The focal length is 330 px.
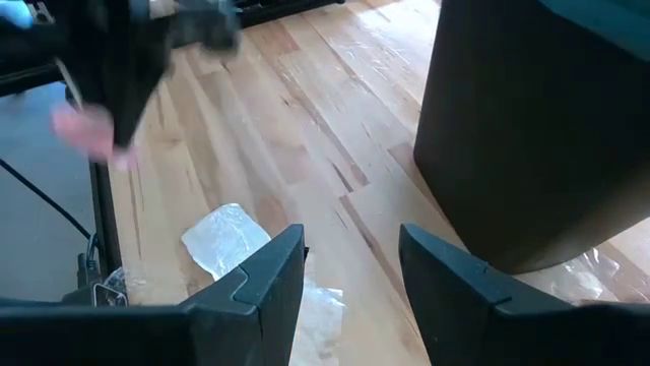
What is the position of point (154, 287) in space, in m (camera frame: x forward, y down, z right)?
(0.316, 0.100, -0.164)

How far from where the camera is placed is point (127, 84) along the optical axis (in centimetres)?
23.1

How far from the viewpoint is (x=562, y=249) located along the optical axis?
0.271 metres

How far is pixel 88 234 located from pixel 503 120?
0.411m

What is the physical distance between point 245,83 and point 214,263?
28.1cm

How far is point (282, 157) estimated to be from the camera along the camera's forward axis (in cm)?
40.7

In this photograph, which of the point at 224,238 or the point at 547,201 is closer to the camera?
the point at 547,201

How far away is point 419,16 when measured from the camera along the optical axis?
23.24 inches

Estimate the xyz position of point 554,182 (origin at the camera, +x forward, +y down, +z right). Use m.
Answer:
(0.208, -0.001, 0.146)

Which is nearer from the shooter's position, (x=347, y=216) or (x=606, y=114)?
(x=606, y=114)

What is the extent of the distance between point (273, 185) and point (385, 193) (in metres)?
0.128

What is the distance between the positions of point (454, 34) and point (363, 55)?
29.1cm

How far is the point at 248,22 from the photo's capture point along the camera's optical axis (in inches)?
22.81

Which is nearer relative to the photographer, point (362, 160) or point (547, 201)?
point (547, 201)

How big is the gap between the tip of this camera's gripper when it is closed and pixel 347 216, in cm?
24.8

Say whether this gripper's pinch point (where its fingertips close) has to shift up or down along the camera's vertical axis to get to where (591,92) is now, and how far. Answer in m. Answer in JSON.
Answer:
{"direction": "up", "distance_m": 0.064}

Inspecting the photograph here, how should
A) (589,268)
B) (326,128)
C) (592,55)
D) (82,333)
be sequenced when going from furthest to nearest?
(326,128) > (589,268) > (592,55) > (82,333)

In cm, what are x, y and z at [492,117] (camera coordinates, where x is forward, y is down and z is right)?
(23.9, -4.8, 12.2)

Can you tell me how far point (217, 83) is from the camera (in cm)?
49.3

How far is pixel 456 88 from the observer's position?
270 millimetres

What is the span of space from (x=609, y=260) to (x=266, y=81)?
463 millimetres

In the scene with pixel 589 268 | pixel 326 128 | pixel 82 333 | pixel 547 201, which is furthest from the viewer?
pixel 326 128

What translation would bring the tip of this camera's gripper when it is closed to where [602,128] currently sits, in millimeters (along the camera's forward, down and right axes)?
(57, -46, 132)

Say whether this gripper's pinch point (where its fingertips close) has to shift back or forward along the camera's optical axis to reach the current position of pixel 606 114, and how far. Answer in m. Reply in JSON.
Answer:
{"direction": "forward", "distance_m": 0.053}

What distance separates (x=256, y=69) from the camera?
51.0cm

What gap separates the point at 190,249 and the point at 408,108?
0.327 metres

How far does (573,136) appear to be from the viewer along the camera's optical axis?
183 millimetres
